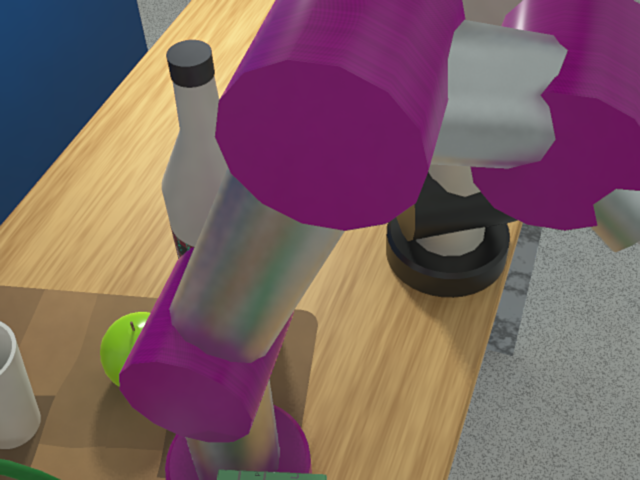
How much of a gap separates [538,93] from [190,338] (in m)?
0.236

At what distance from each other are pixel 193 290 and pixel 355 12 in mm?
200

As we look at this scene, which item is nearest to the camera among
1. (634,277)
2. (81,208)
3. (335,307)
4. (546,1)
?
(546,1)

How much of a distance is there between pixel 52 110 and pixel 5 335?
69.7 centimetres

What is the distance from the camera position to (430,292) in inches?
30.98

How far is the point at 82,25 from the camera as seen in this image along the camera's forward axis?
4.287 feet

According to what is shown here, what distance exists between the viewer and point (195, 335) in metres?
0.478

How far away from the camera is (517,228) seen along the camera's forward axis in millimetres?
848

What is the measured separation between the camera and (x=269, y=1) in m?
1.144

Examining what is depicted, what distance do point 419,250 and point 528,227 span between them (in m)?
0.728

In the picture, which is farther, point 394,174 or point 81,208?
point 81,208

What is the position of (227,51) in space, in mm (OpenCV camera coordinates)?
(-117, -238, 1070)

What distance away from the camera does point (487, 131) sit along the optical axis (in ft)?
1.193

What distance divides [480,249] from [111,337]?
339 mm

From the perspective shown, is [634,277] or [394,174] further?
[634,277]

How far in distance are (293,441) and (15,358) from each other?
0.725 feet

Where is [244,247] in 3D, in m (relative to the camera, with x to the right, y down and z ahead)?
(-0.036, 0.004, 0.407)

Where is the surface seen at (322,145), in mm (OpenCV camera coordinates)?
(1, -36, 323)

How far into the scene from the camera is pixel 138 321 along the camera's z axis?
0.708 metres

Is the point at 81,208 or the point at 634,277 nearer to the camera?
the point at 81,208

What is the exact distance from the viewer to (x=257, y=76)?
30.7 cm

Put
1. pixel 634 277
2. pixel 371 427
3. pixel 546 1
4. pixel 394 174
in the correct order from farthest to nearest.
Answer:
pixel 634 277 > pixel 371 427 > pixel 546 1 > pixel 394 174

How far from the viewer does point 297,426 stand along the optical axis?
0.668 meters
